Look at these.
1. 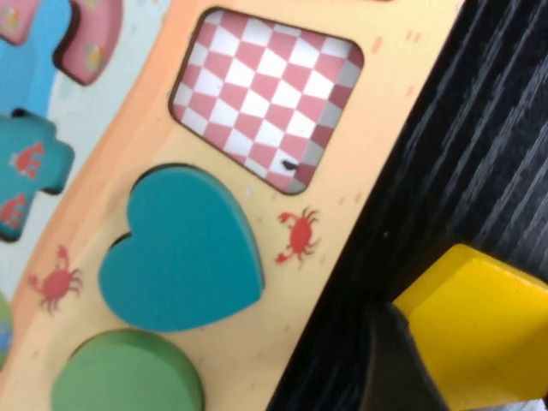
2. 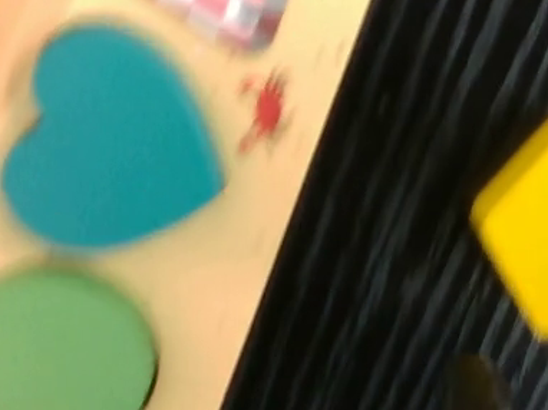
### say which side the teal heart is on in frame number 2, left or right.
left

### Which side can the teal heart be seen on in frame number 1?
left

